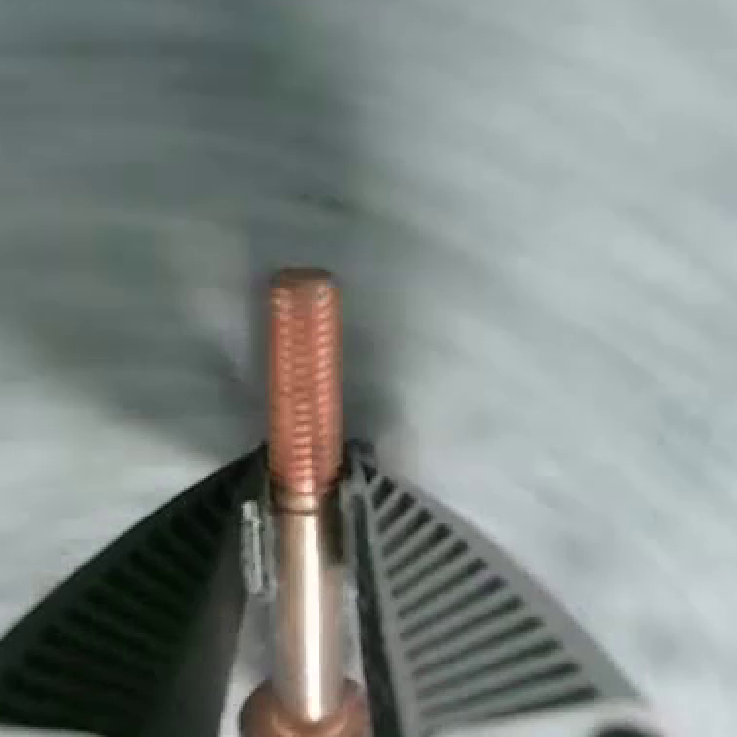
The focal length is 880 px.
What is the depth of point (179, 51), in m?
0.106
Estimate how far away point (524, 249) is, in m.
0.112
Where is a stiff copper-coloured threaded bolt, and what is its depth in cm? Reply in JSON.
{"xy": [304, 312], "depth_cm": 11.3}
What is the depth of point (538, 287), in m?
0.113
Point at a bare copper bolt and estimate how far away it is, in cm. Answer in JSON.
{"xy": [304, 718], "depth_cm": 12.9}
